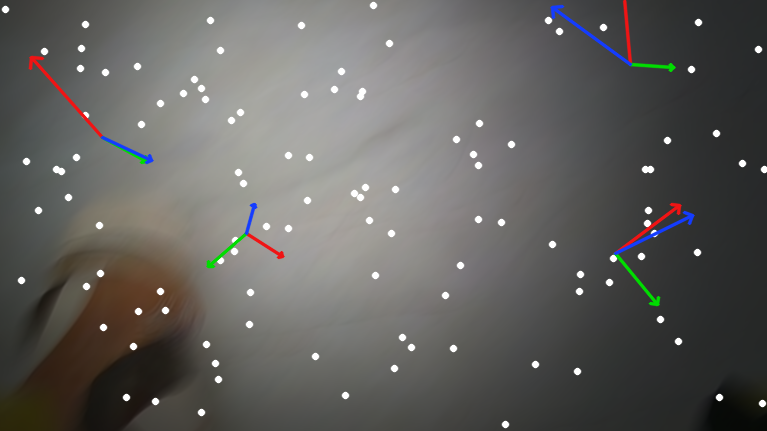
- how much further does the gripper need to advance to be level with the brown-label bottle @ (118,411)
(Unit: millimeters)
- 19 millimeters
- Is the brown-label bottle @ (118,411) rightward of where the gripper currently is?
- no
